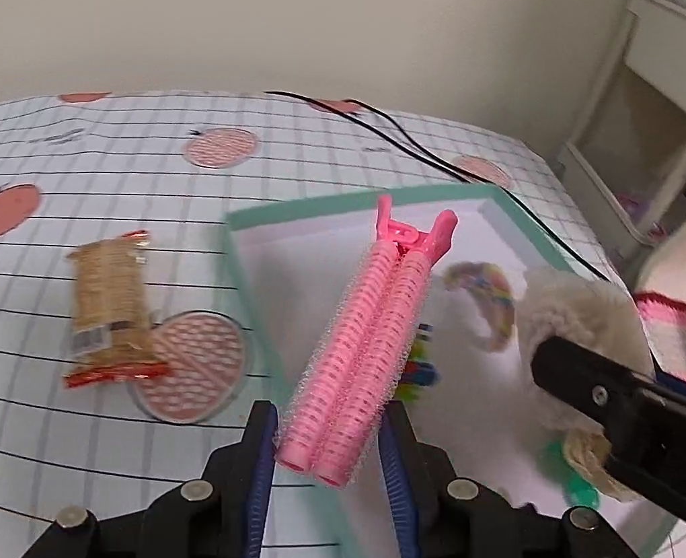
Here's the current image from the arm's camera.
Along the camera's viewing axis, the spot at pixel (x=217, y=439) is 7.1 in out.
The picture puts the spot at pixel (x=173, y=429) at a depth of 7.0 in.
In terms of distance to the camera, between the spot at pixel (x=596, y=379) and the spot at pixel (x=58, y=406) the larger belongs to the spot at pixel (x=58, y=406).
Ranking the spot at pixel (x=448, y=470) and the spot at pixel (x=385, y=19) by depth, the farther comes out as the spot at pixel (x=385, y=19).
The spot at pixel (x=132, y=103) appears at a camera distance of 14.6 in.
